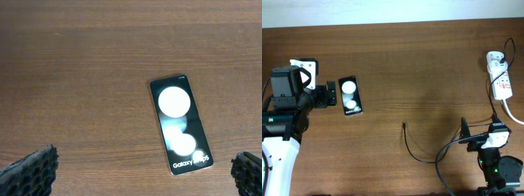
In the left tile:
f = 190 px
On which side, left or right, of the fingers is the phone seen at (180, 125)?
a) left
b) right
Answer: b)
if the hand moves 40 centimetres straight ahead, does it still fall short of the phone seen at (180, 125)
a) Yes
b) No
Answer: b)
